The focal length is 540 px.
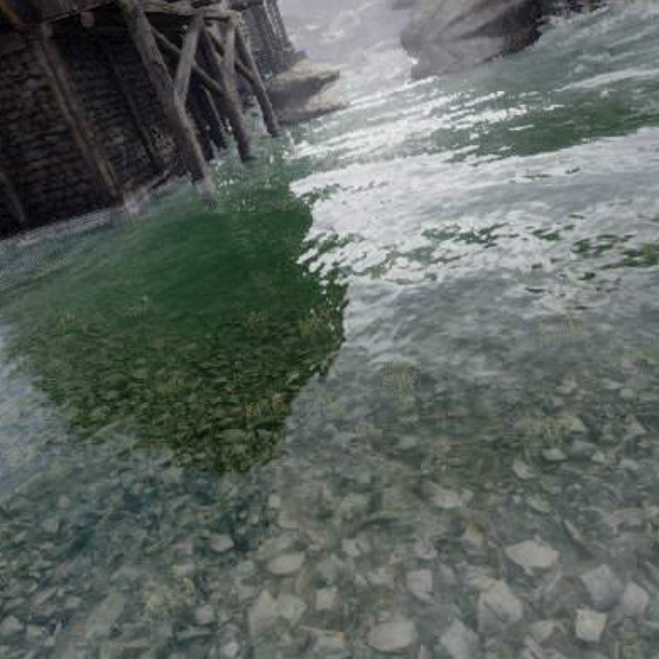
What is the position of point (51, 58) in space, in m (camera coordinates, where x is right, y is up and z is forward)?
(-6.32, 6.19, 11.99)

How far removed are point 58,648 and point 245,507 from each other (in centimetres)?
140

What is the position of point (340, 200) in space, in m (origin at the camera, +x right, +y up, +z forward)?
(0.21, 2.57, 10.56)

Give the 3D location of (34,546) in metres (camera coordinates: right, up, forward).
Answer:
(-2.29, -1.67, 4.25)

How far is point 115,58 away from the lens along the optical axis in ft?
48.8

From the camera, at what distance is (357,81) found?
95.4 feet

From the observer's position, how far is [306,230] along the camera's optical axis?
955 cm

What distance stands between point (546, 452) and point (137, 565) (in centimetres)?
294

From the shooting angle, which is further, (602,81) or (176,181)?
(176,181)

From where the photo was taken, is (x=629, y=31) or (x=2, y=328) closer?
(x=2, y=328)

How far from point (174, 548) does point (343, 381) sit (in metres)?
2.07

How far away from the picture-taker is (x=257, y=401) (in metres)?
5.16

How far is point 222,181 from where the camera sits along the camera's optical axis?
15.5m

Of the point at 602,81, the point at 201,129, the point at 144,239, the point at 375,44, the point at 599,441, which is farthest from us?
the point at 375,44

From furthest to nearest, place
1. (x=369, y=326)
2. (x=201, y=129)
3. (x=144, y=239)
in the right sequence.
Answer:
(x=201, y=129) > (x=144, y=239) > (x=369, y=326)

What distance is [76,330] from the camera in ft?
26.3

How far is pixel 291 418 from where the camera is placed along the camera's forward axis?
486 cm

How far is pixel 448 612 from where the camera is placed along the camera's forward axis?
298cm

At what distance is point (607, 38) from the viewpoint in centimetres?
1702

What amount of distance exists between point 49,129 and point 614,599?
14.2 metres

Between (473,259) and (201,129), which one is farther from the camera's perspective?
(201,129)

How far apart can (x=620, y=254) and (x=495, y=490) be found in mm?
3516

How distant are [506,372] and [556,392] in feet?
1.63
